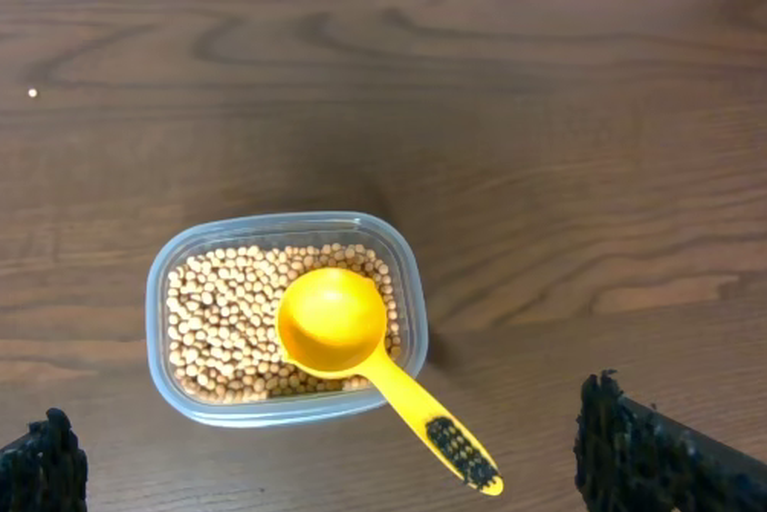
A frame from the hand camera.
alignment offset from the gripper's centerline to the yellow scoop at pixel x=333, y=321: 1.1 centimetres to the right and 7.8 centimetres down
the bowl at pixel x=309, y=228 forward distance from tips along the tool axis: 21.9 centimetres
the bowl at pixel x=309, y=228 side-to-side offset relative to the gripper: 0.4 centimetres to the left
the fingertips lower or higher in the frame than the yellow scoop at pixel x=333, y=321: lower
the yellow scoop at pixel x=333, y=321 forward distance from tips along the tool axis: 18.5 centimetres
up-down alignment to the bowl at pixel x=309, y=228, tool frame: 3.2 centimetres down
